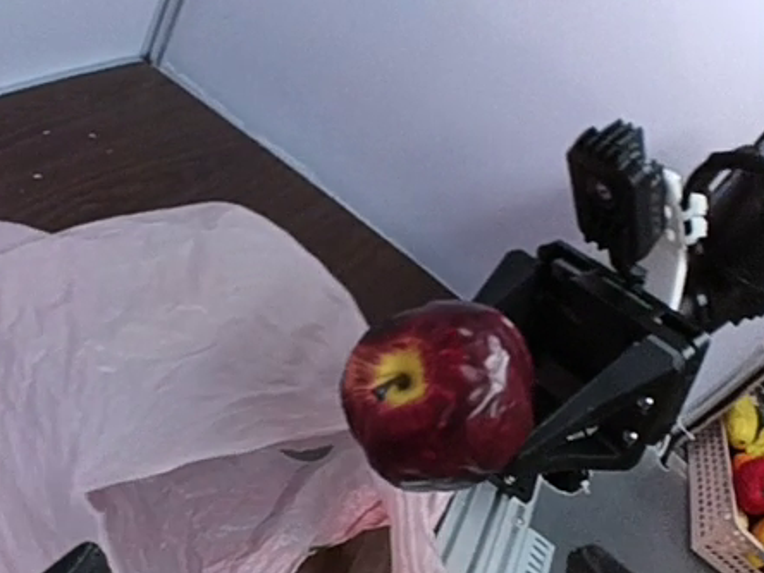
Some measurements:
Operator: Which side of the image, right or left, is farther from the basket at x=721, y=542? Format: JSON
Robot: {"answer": "left"}
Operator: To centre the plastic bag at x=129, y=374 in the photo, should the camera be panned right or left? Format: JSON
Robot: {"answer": "left"}
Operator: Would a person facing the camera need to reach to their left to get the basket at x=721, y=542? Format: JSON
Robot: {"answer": "yes"}
